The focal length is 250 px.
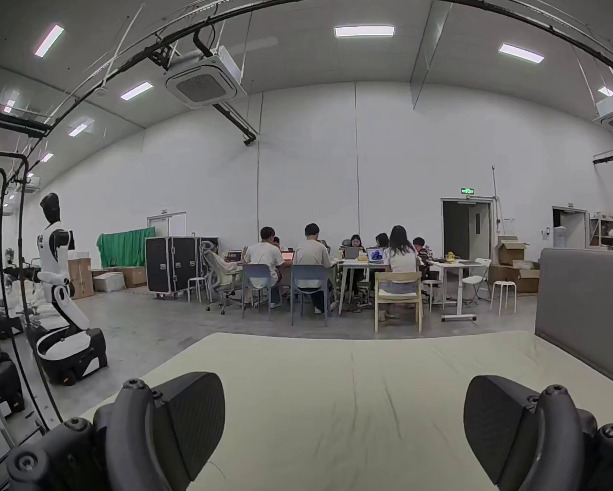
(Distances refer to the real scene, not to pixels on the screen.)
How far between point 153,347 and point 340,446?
8.741 feet

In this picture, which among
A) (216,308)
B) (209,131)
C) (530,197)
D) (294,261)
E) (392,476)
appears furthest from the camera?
(209,131)

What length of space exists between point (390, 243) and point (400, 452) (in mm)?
2655

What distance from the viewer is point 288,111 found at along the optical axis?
641.6cm

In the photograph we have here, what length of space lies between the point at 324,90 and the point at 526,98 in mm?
6322

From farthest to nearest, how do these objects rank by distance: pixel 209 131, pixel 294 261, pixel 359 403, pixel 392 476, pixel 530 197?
pixel 209 131 → pixel 530 197 → pixel 294 261 → pixel 359 403 → pixel 392 476

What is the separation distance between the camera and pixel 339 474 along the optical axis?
42.7 cm

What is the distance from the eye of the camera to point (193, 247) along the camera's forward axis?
18.455ft

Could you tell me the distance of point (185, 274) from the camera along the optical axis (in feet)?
17.412

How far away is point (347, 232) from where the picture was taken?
6.086 metres

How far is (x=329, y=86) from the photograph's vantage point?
6.176m

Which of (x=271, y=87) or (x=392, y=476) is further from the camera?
(x=271, y=87)

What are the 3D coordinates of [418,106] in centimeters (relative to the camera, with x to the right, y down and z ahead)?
(285.9, -383.0, 566.5)

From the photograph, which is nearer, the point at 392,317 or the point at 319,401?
the point at 319,401

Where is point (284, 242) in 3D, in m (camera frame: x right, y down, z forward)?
(-0.580, -0.070, 6.437)

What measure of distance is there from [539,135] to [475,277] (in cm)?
582.6

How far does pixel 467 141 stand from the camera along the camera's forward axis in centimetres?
539.3

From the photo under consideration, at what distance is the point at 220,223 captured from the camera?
6837 mm

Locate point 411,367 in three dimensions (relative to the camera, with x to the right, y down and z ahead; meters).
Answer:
(0.439, 0.527, 0.921)

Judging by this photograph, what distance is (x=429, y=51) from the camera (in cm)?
360.3

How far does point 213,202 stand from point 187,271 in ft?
7.717

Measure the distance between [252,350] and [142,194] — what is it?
28.219ft

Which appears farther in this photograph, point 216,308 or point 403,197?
point 403,197
